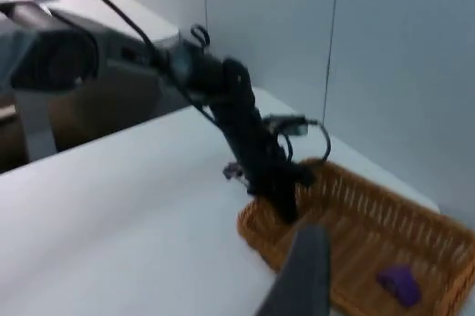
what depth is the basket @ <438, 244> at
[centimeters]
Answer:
77.7
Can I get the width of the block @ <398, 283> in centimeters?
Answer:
3.6
